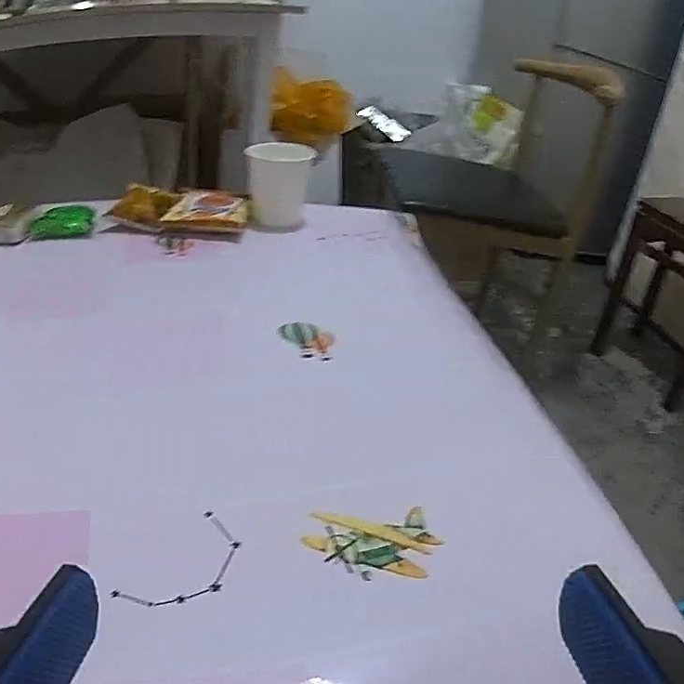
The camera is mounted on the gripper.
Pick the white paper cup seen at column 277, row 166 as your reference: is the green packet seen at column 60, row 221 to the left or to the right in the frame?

left

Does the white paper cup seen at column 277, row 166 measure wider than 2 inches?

yep

